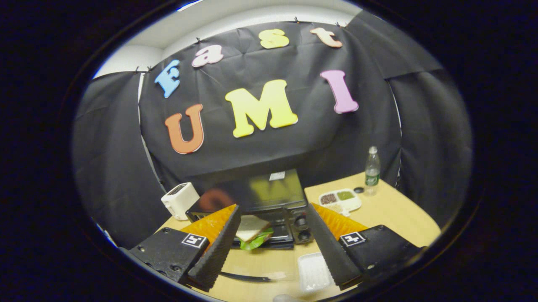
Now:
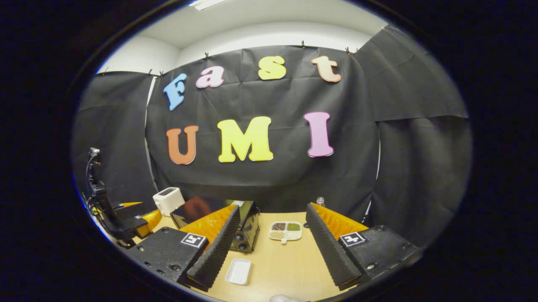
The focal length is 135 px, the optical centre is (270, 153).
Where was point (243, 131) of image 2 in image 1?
[258, 98]
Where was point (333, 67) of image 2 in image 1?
[331, 36]
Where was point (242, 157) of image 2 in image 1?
[262, 126]
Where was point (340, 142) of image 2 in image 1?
[360, 99]
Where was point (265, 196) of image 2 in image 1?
[299, 166]
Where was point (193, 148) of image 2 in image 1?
[200, 129]
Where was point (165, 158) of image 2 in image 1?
[168, 151]
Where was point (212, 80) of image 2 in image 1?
[210, 57]
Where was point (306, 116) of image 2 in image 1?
[322, 75]
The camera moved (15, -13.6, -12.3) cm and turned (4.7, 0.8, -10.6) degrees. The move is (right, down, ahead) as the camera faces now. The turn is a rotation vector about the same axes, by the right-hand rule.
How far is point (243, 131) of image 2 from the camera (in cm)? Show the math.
Match in image 1: (258, 98)
Lens distortion: too large to triangulate
Depth by eye ≈ 83.3 cm
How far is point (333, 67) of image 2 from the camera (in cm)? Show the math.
Match in image 1: (331, 36)
Lens distortion: too large to triangulate
Depth by eye ≈ 71.8 cm
